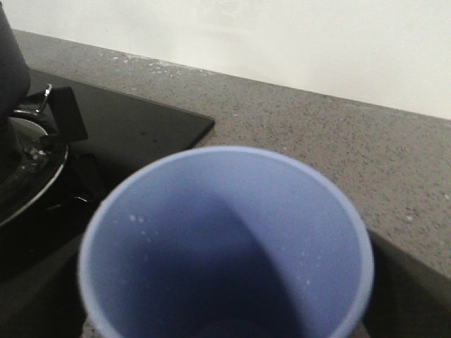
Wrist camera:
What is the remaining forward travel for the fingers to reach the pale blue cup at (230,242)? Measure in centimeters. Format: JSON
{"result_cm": 2.4}

